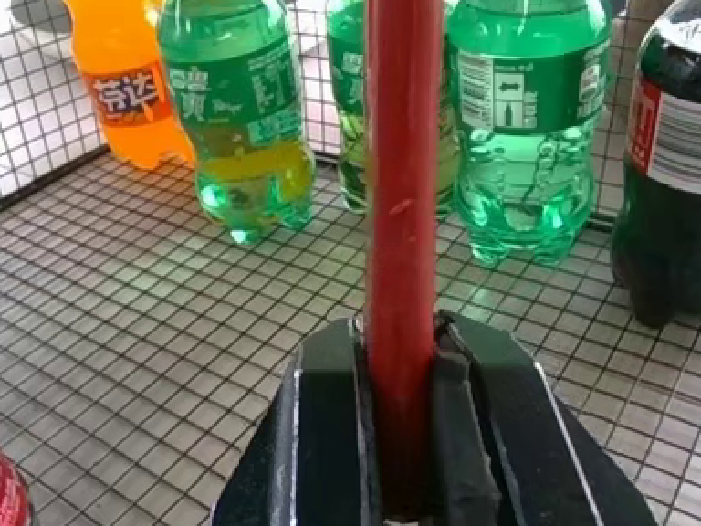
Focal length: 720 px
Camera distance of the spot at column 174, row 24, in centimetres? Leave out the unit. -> 31.7
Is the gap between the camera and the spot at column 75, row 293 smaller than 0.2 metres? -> no
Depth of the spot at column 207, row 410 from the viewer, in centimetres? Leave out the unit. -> 27.6
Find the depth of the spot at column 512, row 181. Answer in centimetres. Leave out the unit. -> 30.2
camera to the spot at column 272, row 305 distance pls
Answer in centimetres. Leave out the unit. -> 32.4
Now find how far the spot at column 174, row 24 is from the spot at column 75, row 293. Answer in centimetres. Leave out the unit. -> 13.5
